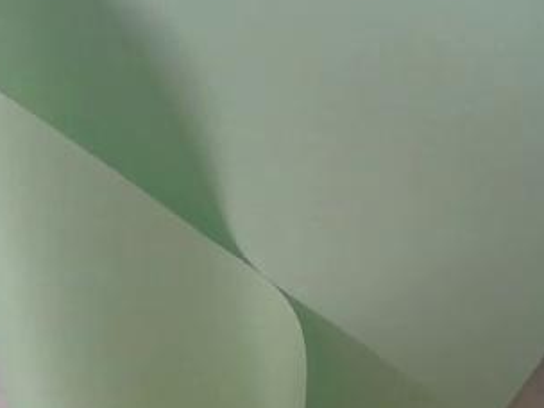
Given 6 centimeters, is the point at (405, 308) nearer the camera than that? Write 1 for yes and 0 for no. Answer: 0
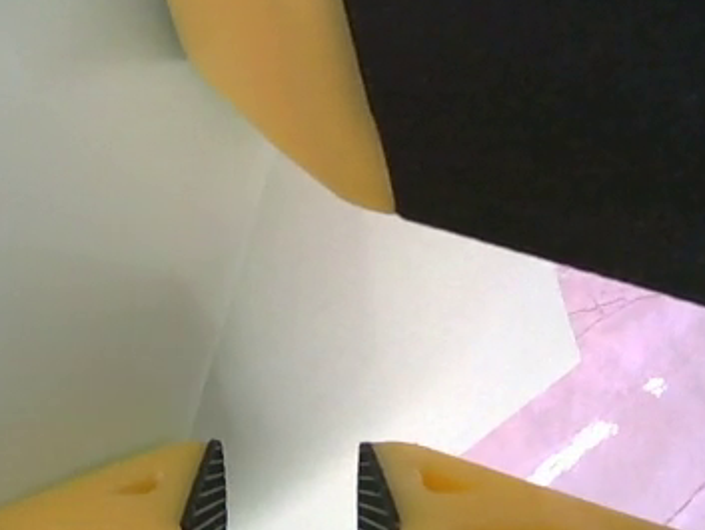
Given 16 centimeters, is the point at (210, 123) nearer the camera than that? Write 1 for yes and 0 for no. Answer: 1
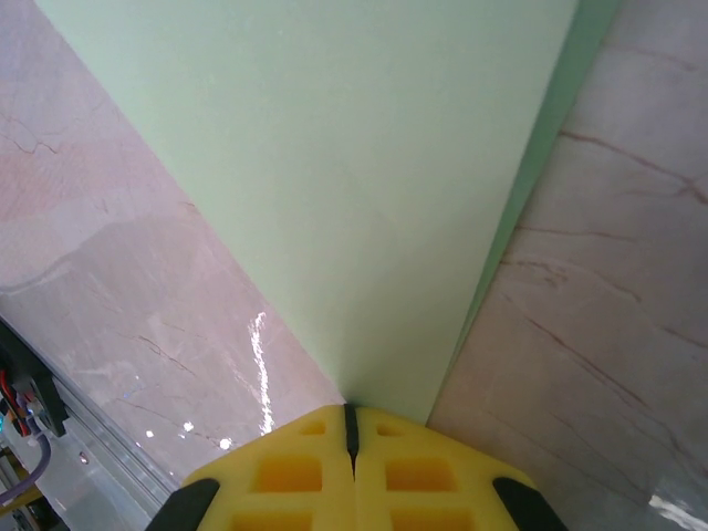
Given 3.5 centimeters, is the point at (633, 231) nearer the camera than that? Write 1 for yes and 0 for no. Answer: 0
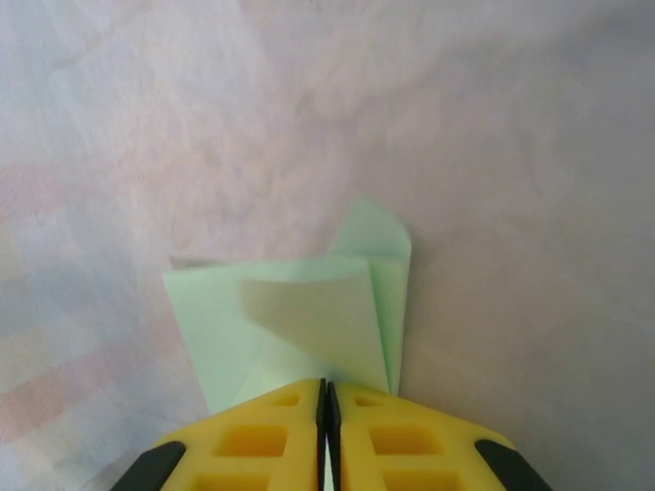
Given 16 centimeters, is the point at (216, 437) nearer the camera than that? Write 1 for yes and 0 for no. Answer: 1
